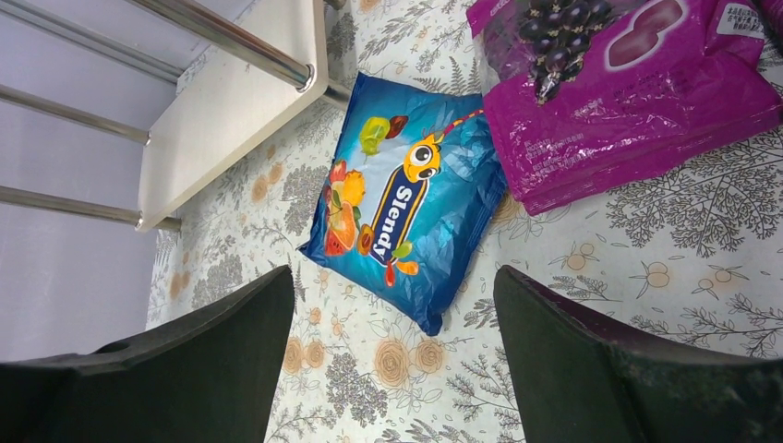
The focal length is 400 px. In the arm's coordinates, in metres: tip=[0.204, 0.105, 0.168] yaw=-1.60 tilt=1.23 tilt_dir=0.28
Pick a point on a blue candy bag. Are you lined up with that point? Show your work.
Blue candy bag: pixel (415, 188)
Where the gripper would land, going straight down: (555, 297)
Offset right in the image ≈ -0.088 m
Offset up in the image ≈ 0.087 m
Image right, in the arm's axes = (cos(yaw), sin(yaw)) = (cos(-1.60), sin(-1.60)) = (-0.029, -1.000)
Image up, in the arm's axes = (-sin(yaw), cos(yaw)) = (1.000, -0.029)
Move = offset right × image right + offset up × image up = -0.088 × (-0.029, -1.000) + 0.087 × (1.000, -0.029) = (0.090, 0.085) m
Target = tip + move = (0.204, 0.105) + (0.090, 0.085) = (0.294, 0.190) m
Length of the move = √(0.090² + 0.085²) = 0.124 m
Lined up (within 0.02 m)? 0.124 ≥ 0.02, so no
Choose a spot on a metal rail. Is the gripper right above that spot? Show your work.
Metal rail: pixel (265, 62)
Where the gripper would land, going straight down: (555, 297)
Offset right in the image ≈ -0.209 m
Offset up in the image ≈ 0.224 m
Image right, in the arm's axes = (cos(yaw), sin(yaw)) = (cos(-1.60), sin(-1.60)) = (-0.029, -1.000)
Image up, in the arm's axes = (-sin(yaw), cos(yaw)) = (1.000, -0.029)
Move = offset right × image right + offset up × image up = -0.209 × (-0.029, -1.000) + 0.224 × (1.000, -0.029) = (0.230, 0.203) m
Target = tip + move = (0.204, 0.105) + (0.230, 0.203) = (0.434, 0.308) m
Length of the move = √(0.230² + 0.203²) = 0.307 m
Lined up (within 0.02 m)? 0.307 ≥ 0.02, so no
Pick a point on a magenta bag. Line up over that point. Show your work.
Magenta bag: pixel (623, 87)
Where the gripper would land, going straight down: (555, 297)
Offset right in the image ≈ 0.069 m
Offset up in the image ≈ 0.099 m
Image right, in the arm's axes = (cos(yaw), sin(yaw)) = (cos(-1.60), sin(-1.60)) = (-0.029, -1.000)
Image up, in the arm's axes = (-sin(yaw), cos(yaw)) = (1.000, -0.029)
Move = offset right × image right + offset up × image up = 0.069 × (-0.029, -1.000) + 0.099 × (1.000, -0.029) = (0.097, -0.072) m
Target = tip + move = (0.204, 0.105) + (0.097, -0.072) = (0.301, 0.033) m
Length of the move = √(0.097² + (-0.072)²) = 0.121 m
Lined up to begin with (within 0.02 m)? 0.121 ≥ 0.02, so no
